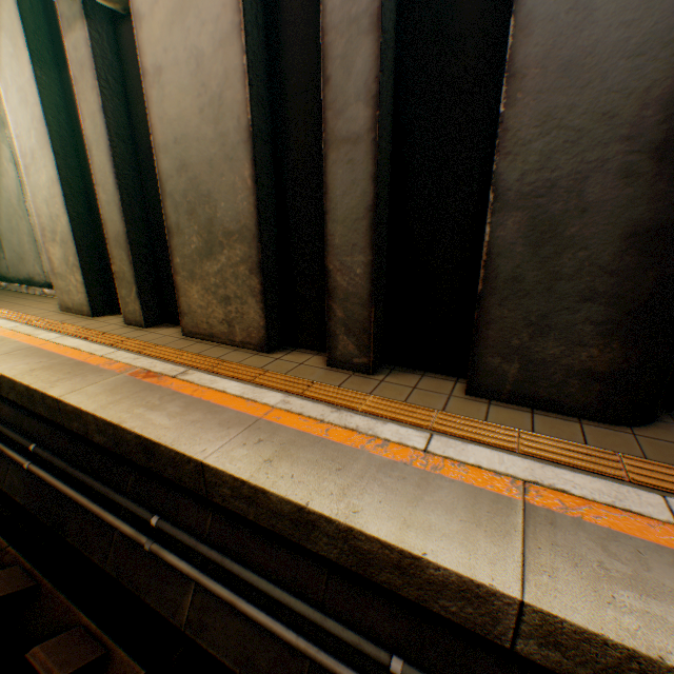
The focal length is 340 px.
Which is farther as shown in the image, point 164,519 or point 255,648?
point 164,519

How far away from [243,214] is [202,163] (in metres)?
0.81

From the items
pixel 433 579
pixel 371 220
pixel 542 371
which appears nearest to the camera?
pixel 433 579

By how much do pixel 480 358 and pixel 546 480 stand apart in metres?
1.18

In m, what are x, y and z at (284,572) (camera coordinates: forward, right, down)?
(2.22, -0.34, 1.55)

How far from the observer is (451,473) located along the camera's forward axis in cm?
224

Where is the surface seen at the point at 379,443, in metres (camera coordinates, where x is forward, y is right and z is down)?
(2.55, 0.32, 0.81)

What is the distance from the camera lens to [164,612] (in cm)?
257

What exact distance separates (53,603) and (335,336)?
3.24 metres

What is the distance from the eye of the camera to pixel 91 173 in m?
5.58

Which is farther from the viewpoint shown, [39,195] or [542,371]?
[39,195]

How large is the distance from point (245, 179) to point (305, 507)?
3382mm

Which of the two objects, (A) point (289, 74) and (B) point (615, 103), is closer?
(B) point (615, 103)

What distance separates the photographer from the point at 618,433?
263cm

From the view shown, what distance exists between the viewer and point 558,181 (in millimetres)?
2465

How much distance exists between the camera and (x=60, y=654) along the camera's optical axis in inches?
87.4

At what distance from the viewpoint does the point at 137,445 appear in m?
2.79

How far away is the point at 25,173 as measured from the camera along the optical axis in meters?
5.86

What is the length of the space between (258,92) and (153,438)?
355 cm

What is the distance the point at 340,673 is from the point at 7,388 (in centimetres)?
452

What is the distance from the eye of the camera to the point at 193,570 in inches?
95.9

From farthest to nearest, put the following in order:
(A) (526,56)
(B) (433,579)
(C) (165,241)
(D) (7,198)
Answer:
(D) (7,198), (C) (165,241), (A) (526,56), (B) (433,579)

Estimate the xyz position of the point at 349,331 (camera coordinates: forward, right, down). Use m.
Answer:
(3.66, 0.13, -0.06)
